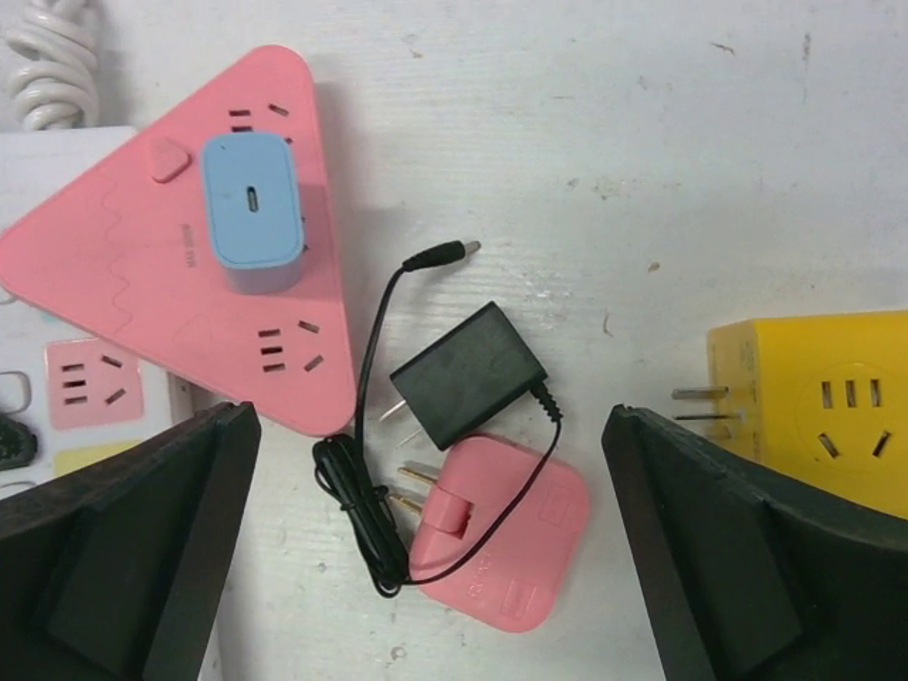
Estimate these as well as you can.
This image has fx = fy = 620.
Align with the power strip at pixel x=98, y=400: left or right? left
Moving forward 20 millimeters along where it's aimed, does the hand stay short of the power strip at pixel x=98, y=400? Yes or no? yes
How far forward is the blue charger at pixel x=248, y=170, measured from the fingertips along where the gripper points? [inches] 3.1 inches
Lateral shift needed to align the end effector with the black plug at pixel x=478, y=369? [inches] 0.6 inches right
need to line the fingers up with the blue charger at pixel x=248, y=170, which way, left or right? left
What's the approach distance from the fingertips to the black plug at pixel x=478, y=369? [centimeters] 5.3 centimeters
